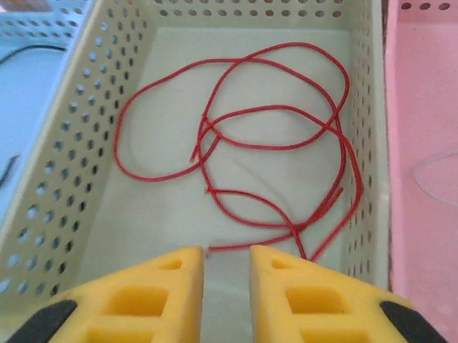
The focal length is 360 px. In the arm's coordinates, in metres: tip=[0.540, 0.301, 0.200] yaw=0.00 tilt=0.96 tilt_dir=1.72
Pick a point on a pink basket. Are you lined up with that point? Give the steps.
Pink basket: pixel (452, 16)
Where the gripper would land, going straight down: (276, 296)
Error right in the picture: about 0.163 m
Error up in the picture: about 0.213 m
Picture right, in the arm's axes = (cos(yaw), sin(yaw)) = (cos(0.00), sin(0.00)) = (1.000, 0.000)
Picture up, in the arm's axes = (-sin(yaw), cos(yaw)) = (0.000, 1.000)
Move = error right * picture right + error up * picture up = 0.163 * (1.000, 0.000) + 0.213 * (0.000, 1.000) = (0.163, 0.213) m
New position = tip + move = (0.540, 0.301) + (0.163, 0.213) = (0.703, 0.514) m
Distance to move = sqrt(0.163^2 + 0.213^2) = 0.268 m
Lined up (within 0.02 m)? 0.268 >= 0.02, so no
